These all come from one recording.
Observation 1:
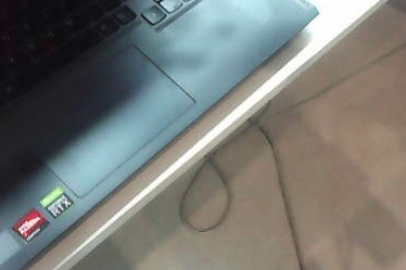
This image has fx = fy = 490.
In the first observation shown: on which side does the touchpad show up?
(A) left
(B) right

A

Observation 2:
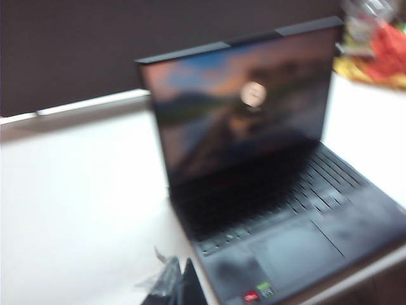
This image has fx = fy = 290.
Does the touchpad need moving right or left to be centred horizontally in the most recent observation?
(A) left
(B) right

A

